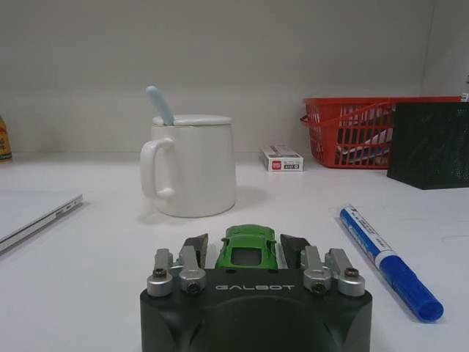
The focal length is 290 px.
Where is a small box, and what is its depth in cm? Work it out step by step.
Position in the image: (283, 158)
Edge pixels: (265, 158), (303, 157)
Apparent size = sqrt((303 - 265)^2 + (158 - 157)^2) = 38 px
True size: about 6.0 cm
Depth = focal length * true size / apparent size = 290 * 6.0 / 38 = 45.8 cm
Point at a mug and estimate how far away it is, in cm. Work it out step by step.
Position in the image: (192, 164)
Edge pixels: (187, 115), (187, 216)
Apparent size = 216 - 115 = 101 px
True size: about 9.8 cm
Depth = focal length * true size / apparent size = 290 * 9.8 / 101 = 28.1 cm
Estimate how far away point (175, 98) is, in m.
0.629
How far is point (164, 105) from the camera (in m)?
0.255
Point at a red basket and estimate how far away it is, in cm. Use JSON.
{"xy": [352, 130], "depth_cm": 45.3}
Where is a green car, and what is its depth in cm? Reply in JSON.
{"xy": [248, 246], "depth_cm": 17.7}
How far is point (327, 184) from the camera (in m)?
0.395
